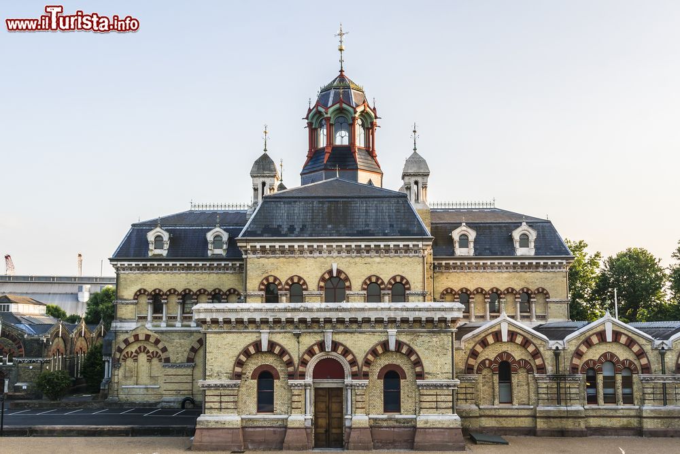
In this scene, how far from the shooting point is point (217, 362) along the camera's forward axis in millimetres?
29781

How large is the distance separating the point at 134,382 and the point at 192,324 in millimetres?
5582

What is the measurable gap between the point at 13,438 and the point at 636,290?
54.3 m

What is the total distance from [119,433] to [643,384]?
2608cm

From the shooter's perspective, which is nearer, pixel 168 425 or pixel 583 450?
pixel 583 450

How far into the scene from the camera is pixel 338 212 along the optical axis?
39844 mm

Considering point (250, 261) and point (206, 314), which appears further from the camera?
point (250, 261)

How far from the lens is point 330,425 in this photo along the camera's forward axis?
1173 inches

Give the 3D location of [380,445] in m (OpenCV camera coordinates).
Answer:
(1.78, 9.62, 29.33)

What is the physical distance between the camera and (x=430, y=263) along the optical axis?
4406 centimetres

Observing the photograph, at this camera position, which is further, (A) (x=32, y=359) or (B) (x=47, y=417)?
(A) (x=32, y=359)

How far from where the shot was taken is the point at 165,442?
3114 cm

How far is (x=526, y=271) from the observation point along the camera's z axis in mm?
45344

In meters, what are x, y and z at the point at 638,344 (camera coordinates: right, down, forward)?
(14.86, 5.81, 33.06)

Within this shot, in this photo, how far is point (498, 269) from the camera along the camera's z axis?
45344 millimetres

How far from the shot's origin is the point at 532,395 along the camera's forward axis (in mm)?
33125

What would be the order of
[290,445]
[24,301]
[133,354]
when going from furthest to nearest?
1. [24,301]
2. [133,354]
3. [290,445]

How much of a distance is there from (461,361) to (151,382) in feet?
74.9

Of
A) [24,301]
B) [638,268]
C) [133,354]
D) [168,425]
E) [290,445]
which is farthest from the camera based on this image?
[24,301]

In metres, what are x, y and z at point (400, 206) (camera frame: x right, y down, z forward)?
(3.62, -1.23, 40.06)

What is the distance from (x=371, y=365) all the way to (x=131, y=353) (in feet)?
72.9

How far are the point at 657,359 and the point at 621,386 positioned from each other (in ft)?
7.42

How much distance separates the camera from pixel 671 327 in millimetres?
35188
